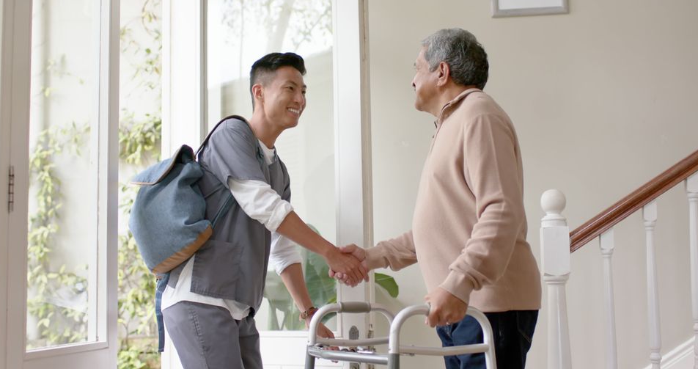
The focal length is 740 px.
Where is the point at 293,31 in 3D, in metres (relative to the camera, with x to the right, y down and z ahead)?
(-0.20, -0.54, 2.64)

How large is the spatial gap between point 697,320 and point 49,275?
2164 millimetres

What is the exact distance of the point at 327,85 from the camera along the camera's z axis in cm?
253

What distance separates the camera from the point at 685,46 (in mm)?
3395

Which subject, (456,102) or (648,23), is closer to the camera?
(456,102)

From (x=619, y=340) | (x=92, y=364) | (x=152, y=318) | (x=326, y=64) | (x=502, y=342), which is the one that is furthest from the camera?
(x=152, y=318)

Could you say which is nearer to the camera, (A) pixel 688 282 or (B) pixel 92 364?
(B) pixel 92 364

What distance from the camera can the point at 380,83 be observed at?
3.42 meters

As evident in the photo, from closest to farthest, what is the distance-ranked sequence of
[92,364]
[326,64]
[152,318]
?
[92,364] → [326,64] → [152,318]

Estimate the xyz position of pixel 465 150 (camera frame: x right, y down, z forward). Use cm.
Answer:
(26, -8, 168)

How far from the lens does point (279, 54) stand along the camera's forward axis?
2.20 meters

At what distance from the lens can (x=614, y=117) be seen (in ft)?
11.1

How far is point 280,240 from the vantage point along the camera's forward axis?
2268 millimetres

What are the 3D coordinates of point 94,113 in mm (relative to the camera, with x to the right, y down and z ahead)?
(-740, -207, 2141)

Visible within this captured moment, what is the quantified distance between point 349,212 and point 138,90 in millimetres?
2442

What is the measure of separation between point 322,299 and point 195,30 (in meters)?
1.09

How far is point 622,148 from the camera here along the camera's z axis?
11.1 feet

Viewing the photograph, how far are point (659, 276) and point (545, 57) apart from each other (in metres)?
1.10

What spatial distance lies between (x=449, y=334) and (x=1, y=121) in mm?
1153

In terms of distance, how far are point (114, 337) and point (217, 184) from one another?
604 mm

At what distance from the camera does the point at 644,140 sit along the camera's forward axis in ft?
11.1

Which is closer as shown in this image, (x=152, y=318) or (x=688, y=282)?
(x=688, y=282)

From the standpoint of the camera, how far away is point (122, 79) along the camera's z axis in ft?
14.4
